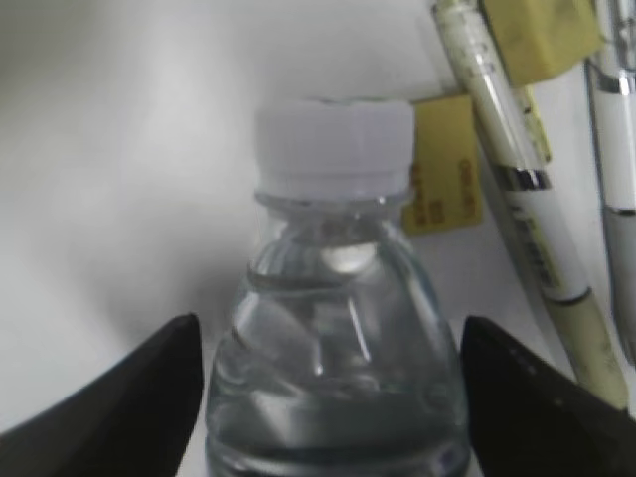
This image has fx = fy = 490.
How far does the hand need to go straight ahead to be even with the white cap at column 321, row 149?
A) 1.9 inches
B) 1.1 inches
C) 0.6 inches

C) 0.6 inches

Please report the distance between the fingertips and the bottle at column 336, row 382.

0.7 inches

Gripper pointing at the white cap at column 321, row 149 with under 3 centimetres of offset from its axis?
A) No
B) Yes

A) No

